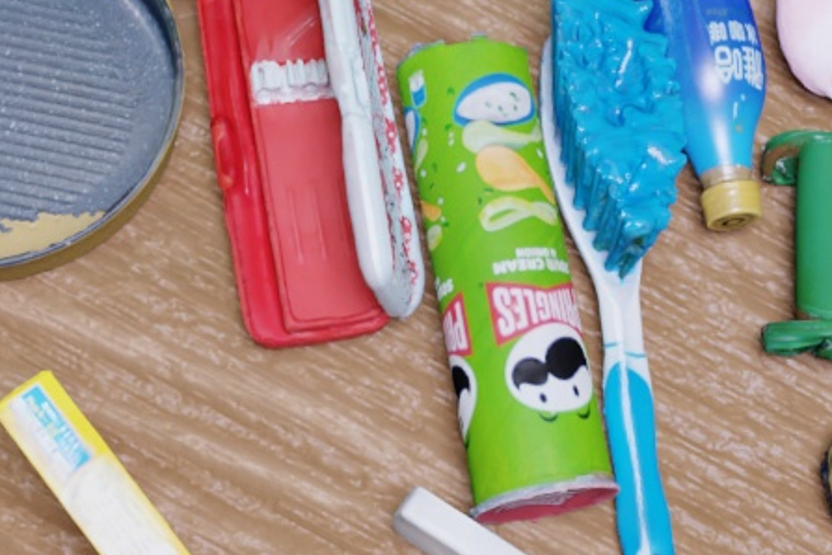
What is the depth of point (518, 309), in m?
0.804
